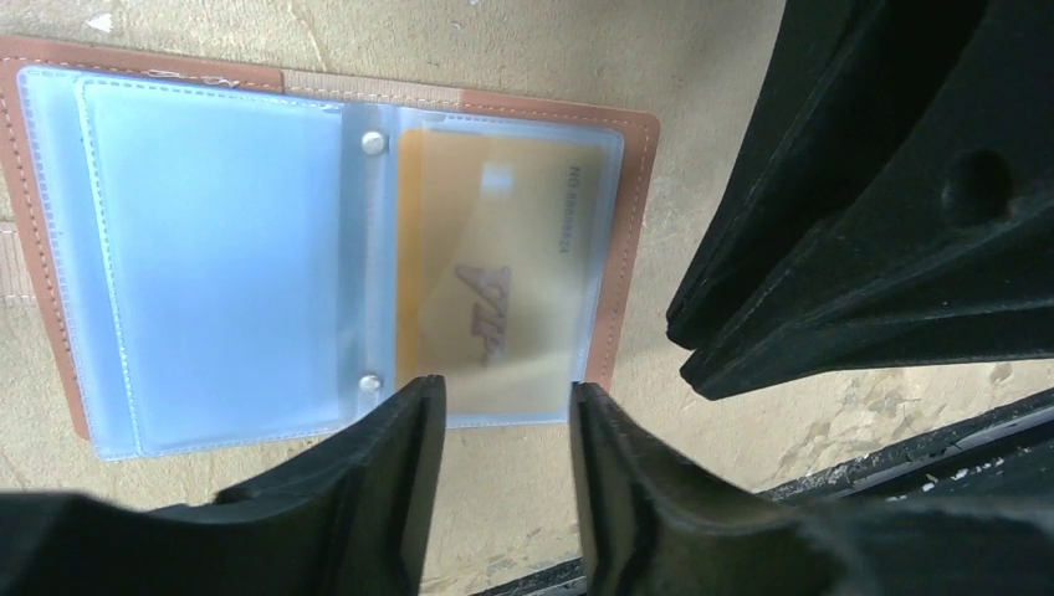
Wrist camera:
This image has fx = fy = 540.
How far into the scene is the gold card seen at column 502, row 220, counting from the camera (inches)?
6.3 inches
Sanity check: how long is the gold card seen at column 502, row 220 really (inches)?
3.5 inches
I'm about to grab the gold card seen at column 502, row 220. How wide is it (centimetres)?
6.4 centimetres
